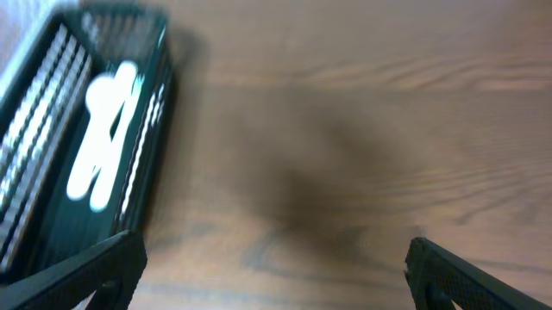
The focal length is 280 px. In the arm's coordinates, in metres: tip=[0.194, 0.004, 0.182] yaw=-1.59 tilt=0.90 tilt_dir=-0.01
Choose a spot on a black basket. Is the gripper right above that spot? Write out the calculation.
Black basket: pixel (98, 35)
Going straight down, the gripper lands at: (274, 281)
Error right in the image ≈ -0.211 m
Error up in the image ≈ 0.260 m
Image right, in the arm's axes = (cos(yaw), sin(yaw)) = (cos(-1.59), sin(-1.59)) = (-0.019, -1.000)
Image up, in the arm's axes = (-sin(yaw), cos(yaw)) = (1.000, -0.019)
Move = error right · image right + error up · image up = -0.211 · (-0.019, -1.000) + 0.260 · (1.000, -0.019) = (0.264, 0.206) m
Target = tip + move = (0.194, 0.004) + (0.264, 0.206) = (0.458, 0.210) m
Distance to move = √(0.264² + 0.206²) = 0.335 m
Lined up (within 0.02 m)? 0.335 ≥ 0.02, so no
